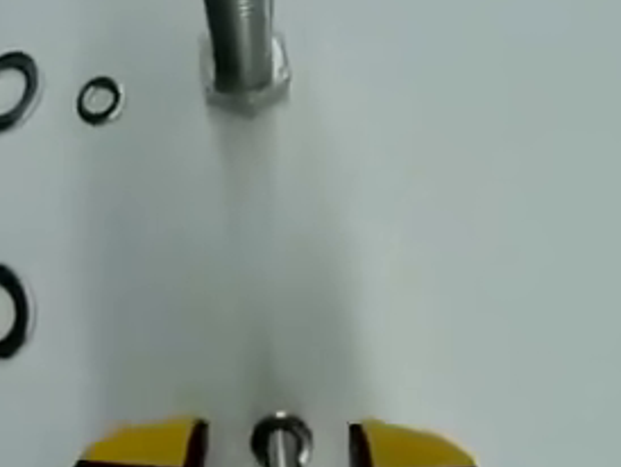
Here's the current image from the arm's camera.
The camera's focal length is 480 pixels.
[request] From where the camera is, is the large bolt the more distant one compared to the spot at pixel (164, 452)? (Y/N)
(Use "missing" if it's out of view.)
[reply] Y
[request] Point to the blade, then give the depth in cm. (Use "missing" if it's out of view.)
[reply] missing
